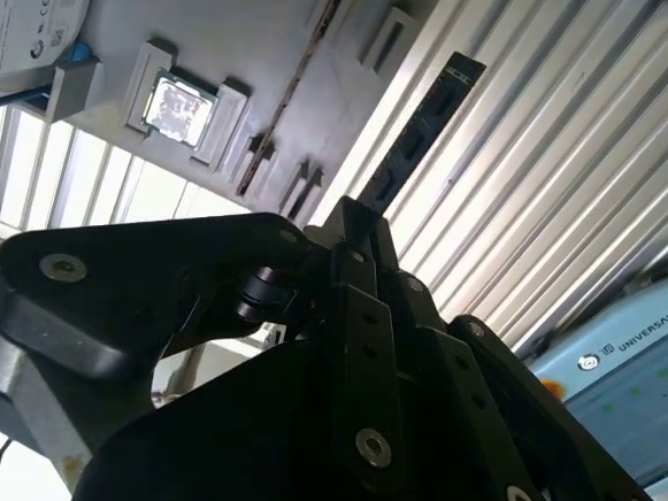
[request] Given 42 centimeters, is the spot at pixel (286,125) nearer the camera than that? Return JSON.
[reply] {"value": true}
[request] Estimate, in the real 3D scene, the distance from the spot at pixel (432,280) to the ram at pixel (417,135). Answer in centimeters. Return JSON.
[reply] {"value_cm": 23.3}
[request] How far is it from the spot at pixel (286,125) over to the spot at pixel (557,121), in centimeters? Return JSON.
[reply] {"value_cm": 17.7}
